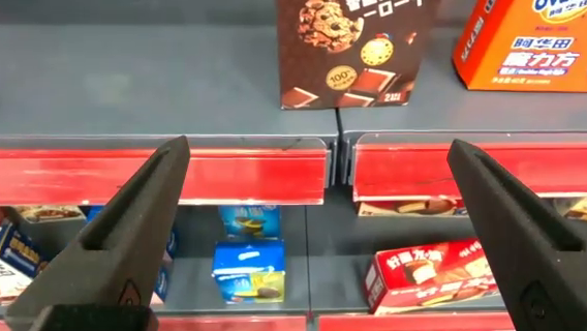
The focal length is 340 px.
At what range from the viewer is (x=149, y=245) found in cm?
8.8

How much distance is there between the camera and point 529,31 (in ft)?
0.672

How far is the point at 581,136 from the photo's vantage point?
21.3 cm

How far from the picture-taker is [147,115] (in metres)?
0.232

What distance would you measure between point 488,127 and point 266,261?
1.057ft

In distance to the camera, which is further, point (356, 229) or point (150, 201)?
point (356, 229)

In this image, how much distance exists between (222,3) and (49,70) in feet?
0.532

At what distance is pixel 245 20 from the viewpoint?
0.311m

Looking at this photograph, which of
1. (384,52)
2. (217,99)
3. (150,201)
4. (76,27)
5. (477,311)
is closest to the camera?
(150,201)

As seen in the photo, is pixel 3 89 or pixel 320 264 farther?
pixel 320 264

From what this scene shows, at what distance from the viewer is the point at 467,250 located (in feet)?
1.527

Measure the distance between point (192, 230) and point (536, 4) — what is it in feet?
1.874

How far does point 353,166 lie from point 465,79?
108 mm

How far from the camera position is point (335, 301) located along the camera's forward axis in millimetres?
539

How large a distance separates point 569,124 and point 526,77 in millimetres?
42

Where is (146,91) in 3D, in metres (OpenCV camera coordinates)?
(-0.109, -0.055, 0.249)

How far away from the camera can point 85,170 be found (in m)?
0.221

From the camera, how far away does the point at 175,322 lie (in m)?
0.532

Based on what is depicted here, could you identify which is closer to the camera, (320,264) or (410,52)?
(410,52)

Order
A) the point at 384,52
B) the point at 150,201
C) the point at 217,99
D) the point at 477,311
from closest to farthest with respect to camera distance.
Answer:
1. the point at 150,201
2. the point at 384,52
3. the point at 217,99
4. the point at 477,311

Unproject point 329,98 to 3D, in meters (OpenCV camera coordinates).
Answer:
(0.024, -0.045, 0.226)

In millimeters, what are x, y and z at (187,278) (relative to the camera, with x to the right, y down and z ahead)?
(-175, 187, 563)

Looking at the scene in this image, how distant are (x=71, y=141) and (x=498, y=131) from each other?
276 mm
